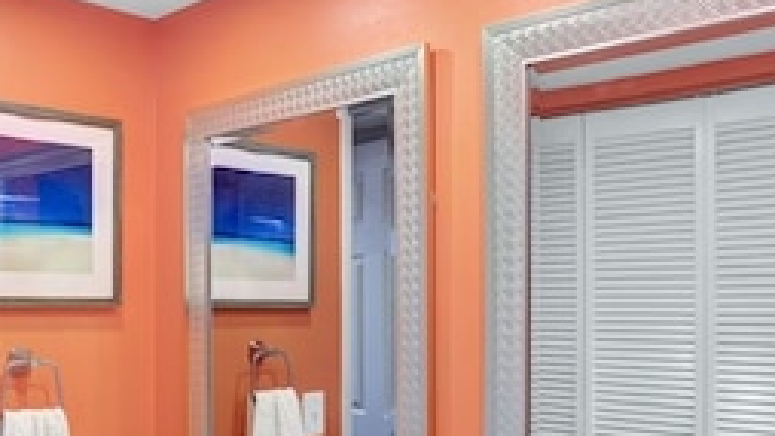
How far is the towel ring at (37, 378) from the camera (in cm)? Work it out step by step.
Endpoints: (0, 390), (64, 390)
Physical size ≈ 15.5 cm
Size in pixels = 64 - 0 = 64 px
Focal length ≈ 930 px
Depth = focal length * physical size / size in pixels = 930 * 15.5 / 64 = 225.2 cm
